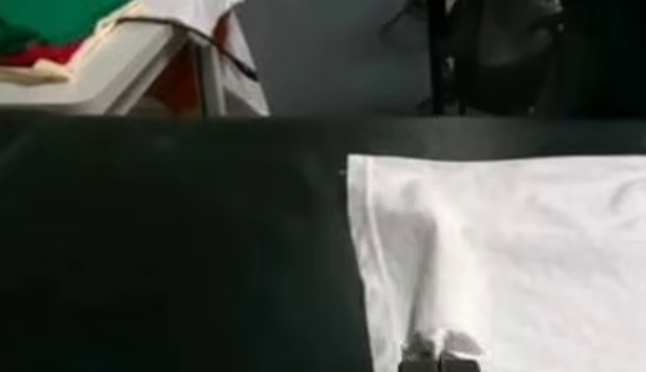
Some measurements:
Let me check the distance from point <463, 270> to point <520, 163>. Measure in cm. Answer: Measured in 3D, the distance from point <463, 270> to point <520, 163> is 15.4 cm.
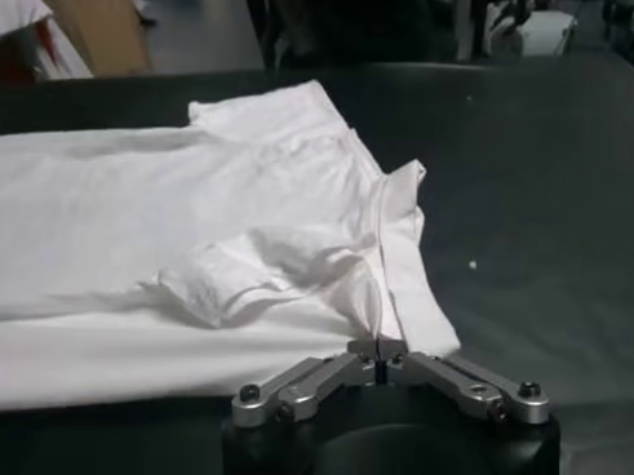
Let me check the distance from point <133, 389> to point <573, 118>. Measure in cm. Answer: Measured in 3D, the distance from point <133, 389> to point <573, 118> is 48.9 cm.
